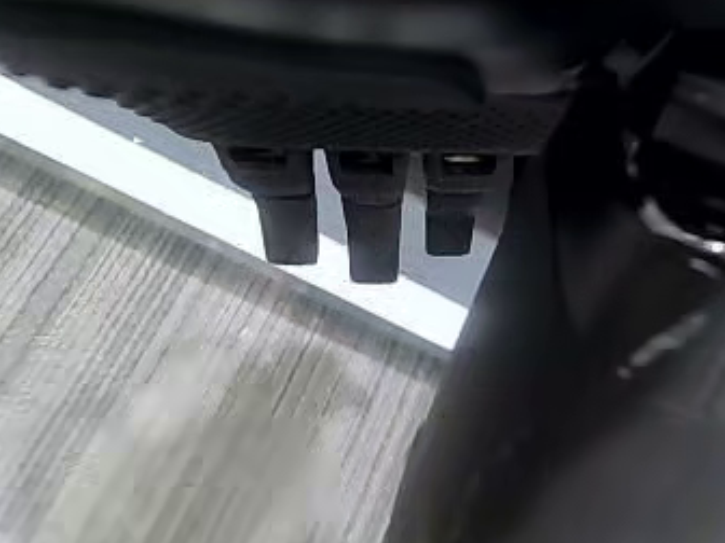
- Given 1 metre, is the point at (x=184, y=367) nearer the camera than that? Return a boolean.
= true
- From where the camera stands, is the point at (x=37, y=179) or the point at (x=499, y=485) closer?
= point at (x=499, y=485)
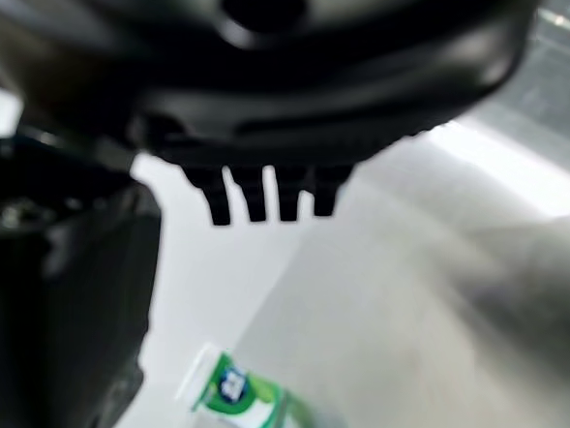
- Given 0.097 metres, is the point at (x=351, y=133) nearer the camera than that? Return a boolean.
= true
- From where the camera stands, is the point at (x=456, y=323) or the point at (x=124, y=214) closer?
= point at (x=124, y=214)
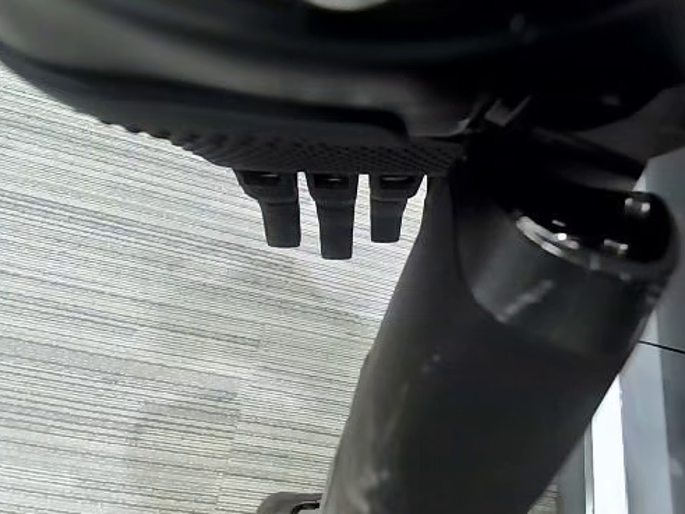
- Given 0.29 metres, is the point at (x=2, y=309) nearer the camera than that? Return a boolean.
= false
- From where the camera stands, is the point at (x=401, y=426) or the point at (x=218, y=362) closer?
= point at (x=401, y=426)
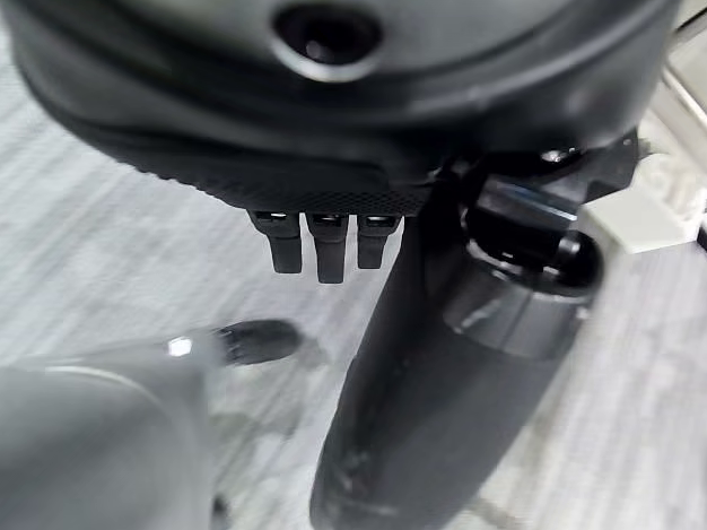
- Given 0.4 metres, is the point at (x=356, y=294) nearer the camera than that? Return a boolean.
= false
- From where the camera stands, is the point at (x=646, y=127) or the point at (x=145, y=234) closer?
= point at (x=145, y=234)
